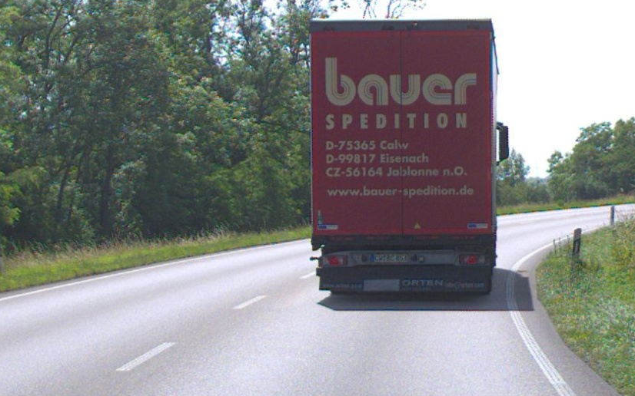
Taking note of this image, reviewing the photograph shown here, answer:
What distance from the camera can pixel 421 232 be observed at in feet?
118

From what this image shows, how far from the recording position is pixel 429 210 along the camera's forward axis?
35.9 meters

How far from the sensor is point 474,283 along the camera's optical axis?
118 ft

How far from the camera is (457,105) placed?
35.8m

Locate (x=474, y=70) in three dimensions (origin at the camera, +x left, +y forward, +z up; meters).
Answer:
(-2.14, 35.83, 1.72)

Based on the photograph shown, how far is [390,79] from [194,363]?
507 inches

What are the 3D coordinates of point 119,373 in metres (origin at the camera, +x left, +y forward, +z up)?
(1.68, 22.41, -1.48)

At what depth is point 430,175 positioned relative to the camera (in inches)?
1412

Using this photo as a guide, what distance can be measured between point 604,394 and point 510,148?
53.5 feet

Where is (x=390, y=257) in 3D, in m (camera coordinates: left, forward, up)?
(-1.00, 35.86, -0.81)

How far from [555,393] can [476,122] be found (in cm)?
1583

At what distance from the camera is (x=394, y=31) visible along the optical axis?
118 ft

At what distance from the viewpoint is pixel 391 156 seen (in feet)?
118

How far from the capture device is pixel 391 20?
3593 centimetres

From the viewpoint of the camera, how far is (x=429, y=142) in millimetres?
35878
